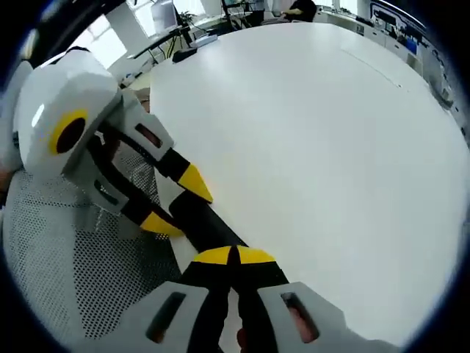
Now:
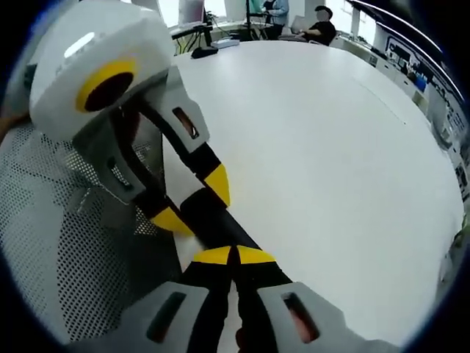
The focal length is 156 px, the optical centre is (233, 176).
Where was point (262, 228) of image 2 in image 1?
[251, 221]
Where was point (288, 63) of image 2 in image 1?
[270, 47]
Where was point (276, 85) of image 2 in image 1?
[258, 71]
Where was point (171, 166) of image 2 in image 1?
hidden
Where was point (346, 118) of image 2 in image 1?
[336, 91]
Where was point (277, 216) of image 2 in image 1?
[266, 207]
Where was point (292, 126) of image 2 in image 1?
[276, 110]
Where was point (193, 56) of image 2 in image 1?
[174, 61]
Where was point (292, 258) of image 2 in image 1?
[286, 250]
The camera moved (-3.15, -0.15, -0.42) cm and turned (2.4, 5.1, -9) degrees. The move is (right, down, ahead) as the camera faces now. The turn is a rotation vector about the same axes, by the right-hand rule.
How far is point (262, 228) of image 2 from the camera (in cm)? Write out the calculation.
Match in image 1: (251, 221)
Lens distortion: small
Without the rotation = (251, 221) rotated by (-2.4, -5.1, 9) degrees = (229, 229)
Shift in x = 229 - 262 = -33 px
Pixels from centre = 229 - 233 = -4 px
Depth = (focal length × move right - pixels from centre × move ahead) / shift = (156 × (-3.15) - (-4) × (-0.42)) / (-33) = (-491.4 - 1.68) / (-33) = -493.08 / (-33) = 14.9 cm
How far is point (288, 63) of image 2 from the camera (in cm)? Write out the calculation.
Match in image 1: (270, 47)
Lens distortion: too large to triangulate
Estimated depth ≈ 34.7 cm
